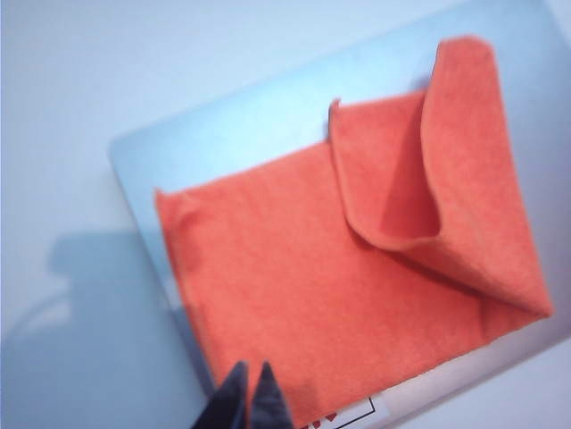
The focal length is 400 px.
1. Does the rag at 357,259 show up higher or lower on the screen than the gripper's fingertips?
The rag at 357,259 is higher in the camera image.
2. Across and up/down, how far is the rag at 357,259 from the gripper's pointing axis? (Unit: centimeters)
The gripper should go 4.7 centimeters to the right and 6.5 centimeters down.
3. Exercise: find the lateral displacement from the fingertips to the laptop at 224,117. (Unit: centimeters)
3.8 centimeters to the left.
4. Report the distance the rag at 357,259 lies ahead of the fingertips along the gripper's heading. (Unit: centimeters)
14.1 centimeters forward.
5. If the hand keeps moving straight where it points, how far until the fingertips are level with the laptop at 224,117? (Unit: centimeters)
The laptop at 224,117: 20.0 centimeters.
